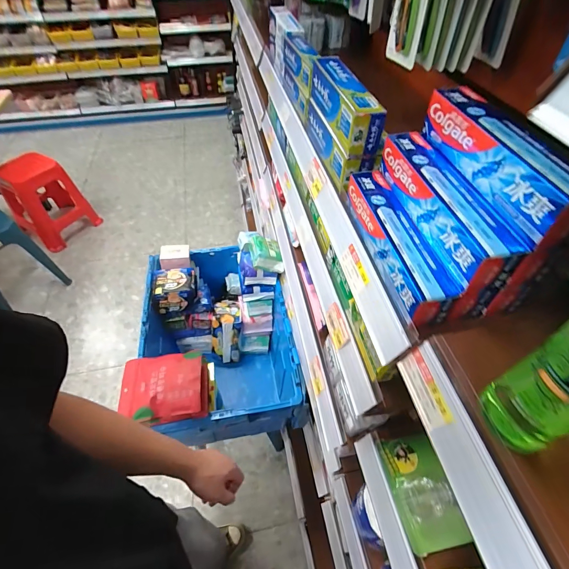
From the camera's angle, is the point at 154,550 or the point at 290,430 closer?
the point at 154,550

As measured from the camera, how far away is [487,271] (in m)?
0.280

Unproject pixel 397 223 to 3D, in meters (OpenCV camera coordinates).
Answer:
(0.123, -0.065, 0.366)

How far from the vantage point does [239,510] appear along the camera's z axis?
135.9 centimetres

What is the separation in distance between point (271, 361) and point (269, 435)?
17.74 inches

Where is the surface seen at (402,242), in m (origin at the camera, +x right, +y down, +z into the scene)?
(0.119, -0.042, 0.343)

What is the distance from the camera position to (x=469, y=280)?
290 mm

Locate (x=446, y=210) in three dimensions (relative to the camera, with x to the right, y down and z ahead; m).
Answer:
(0.147, -0.068, 0.308)

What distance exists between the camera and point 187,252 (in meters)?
1.098

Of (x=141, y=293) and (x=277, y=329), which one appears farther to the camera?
(x=141, y=293)

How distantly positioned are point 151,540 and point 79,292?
82.67 inches

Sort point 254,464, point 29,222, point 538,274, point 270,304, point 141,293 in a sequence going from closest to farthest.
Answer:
point 538,274 < point 270,304 < point 254,464 < point 141,293 < point 29,222

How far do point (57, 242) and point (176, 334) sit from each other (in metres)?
1.716

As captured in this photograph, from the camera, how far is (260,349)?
4.043 ft

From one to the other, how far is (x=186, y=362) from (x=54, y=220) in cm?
222.0

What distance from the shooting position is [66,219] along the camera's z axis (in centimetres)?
248.2

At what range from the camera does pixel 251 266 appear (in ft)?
3.431

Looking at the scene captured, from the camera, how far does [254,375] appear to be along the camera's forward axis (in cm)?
117.6

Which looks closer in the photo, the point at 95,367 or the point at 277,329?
the point at 277,329

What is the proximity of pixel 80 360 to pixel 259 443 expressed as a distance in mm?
1056

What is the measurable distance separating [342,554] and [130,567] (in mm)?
688

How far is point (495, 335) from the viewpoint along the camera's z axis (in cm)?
35.5

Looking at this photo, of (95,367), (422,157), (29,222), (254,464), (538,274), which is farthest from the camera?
(29,222)
